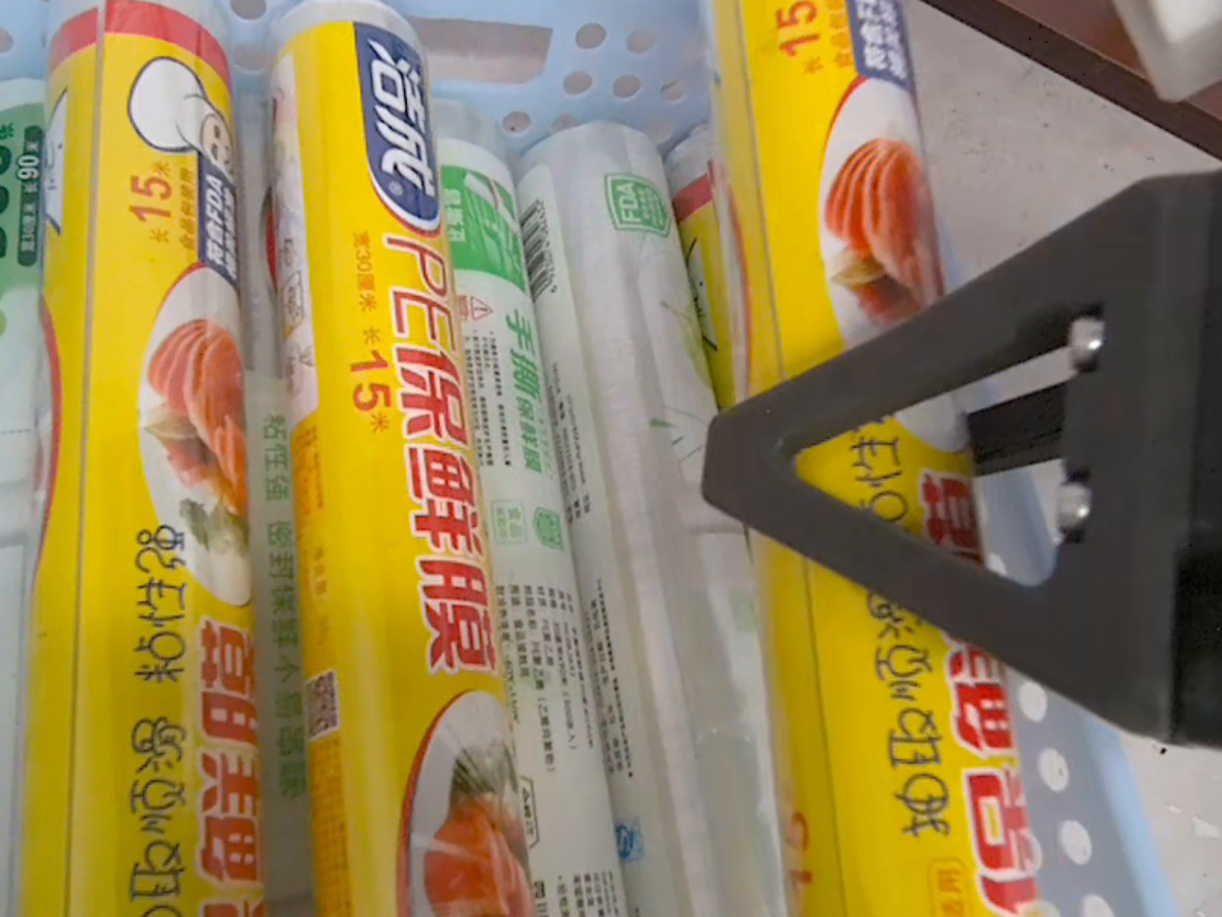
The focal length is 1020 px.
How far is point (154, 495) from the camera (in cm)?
18.8
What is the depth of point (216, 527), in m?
0.194
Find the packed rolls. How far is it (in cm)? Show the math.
Position in the image: (416, 554)
Edges: (309, 729), (514, 704)
Apparent size = sqrt((514 - 309)^2 + (729 - 704)^2) = 207 px
Physical size: about 3.8 cm
Distance = focal length * physical size / apparent size = 1020 * 3.8 / 207 = 18.7 cm
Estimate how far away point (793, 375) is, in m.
0.184
